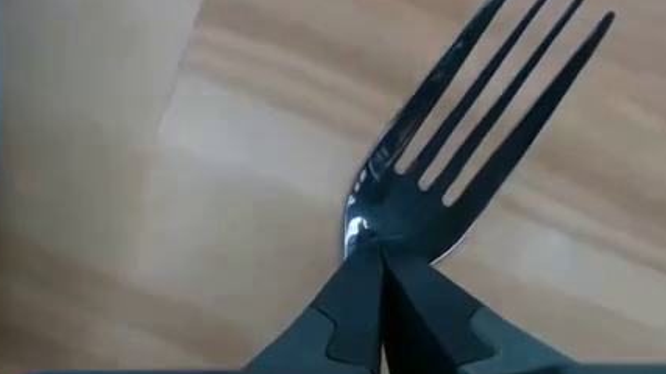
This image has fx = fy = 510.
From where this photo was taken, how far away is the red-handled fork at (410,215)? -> Around 0.115 m
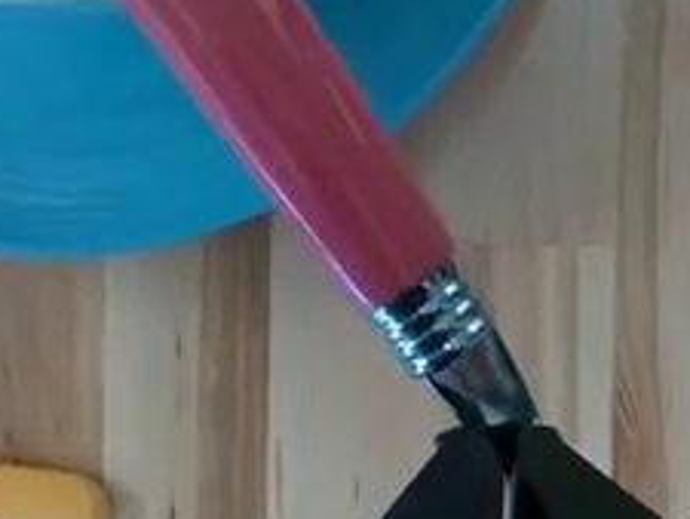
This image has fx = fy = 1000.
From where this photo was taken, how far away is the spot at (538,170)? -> Around 0.248 m
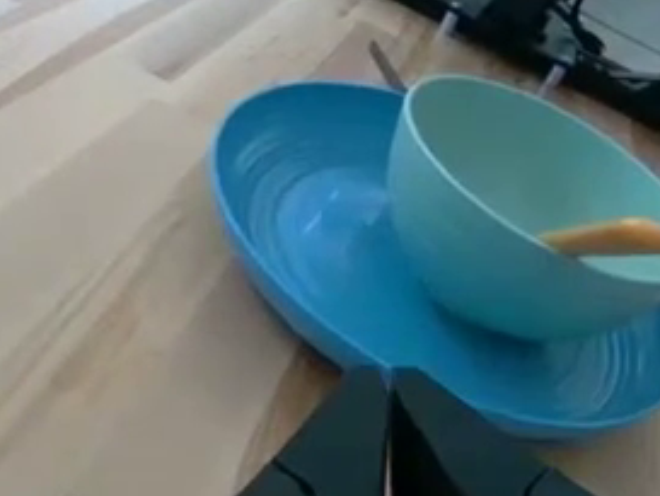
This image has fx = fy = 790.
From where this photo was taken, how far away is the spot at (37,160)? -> Around 0.358 m
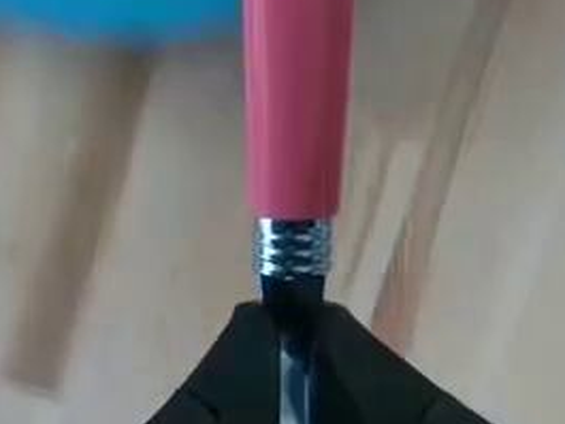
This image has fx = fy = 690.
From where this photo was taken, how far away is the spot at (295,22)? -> Around 0.085 m
